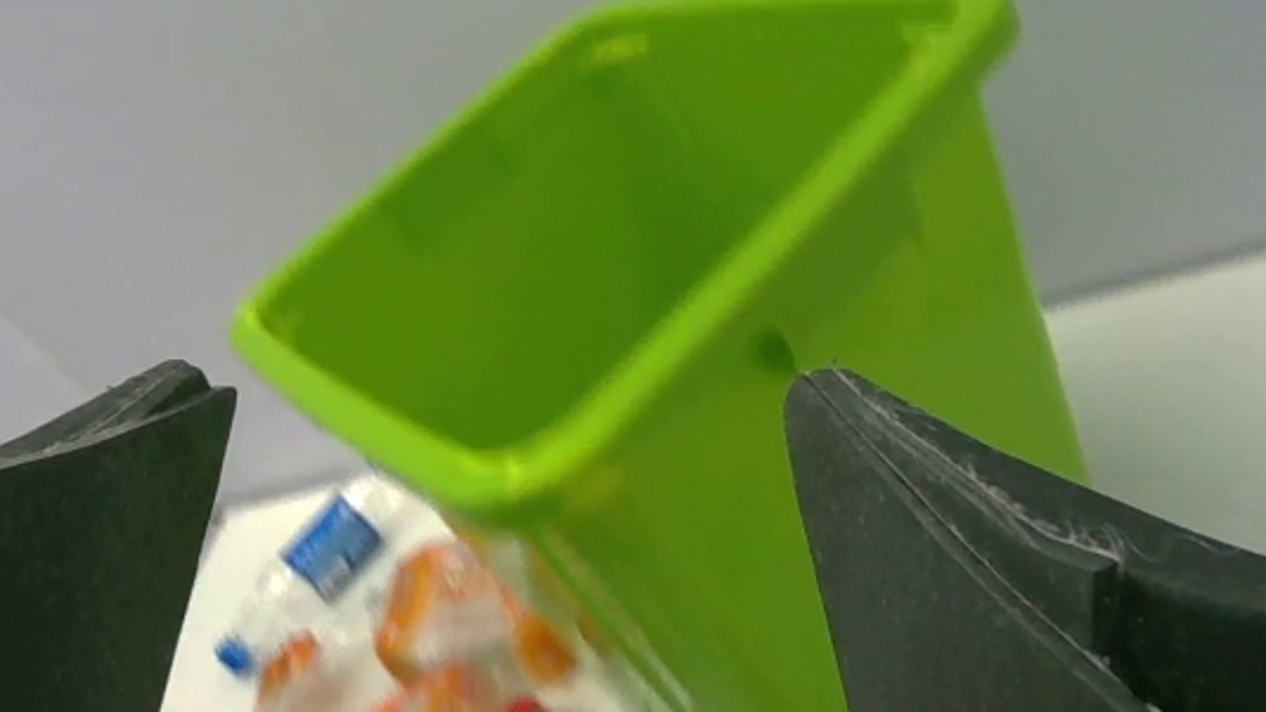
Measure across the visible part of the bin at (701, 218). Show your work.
Actual size ≈ 23.1 cm
Edge pixels: (548, 569), (976, 88)
Apparent size = √((976 − 548)² + (569 − 88)²) = 644 px
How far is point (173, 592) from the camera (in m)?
0.131
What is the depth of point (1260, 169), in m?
0.666
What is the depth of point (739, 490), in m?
0.359
